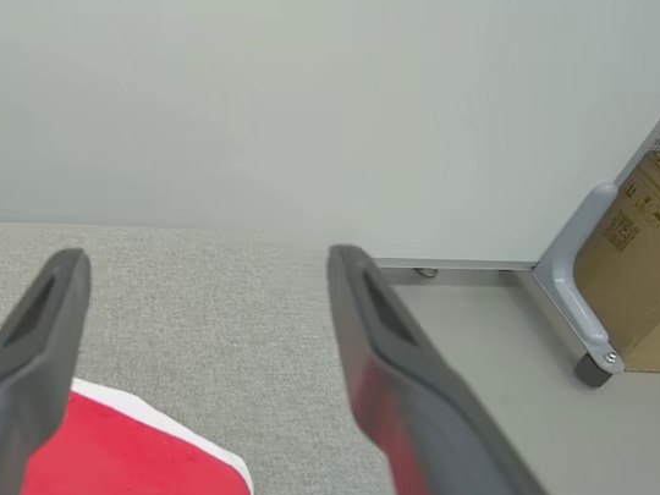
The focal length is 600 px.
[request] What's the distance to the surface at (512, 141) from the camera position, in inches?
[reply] 29.9
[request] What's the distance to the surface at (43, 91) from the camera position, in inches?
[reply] 21.5
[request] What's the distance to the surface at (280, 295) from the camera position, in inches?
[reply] 14.5
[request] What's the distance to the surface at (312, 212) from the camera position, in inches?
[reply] 30.0
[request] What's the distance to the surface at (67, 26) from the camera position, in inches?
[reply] 20.1
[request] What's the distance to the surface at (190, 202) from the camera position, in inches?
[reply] 27.5
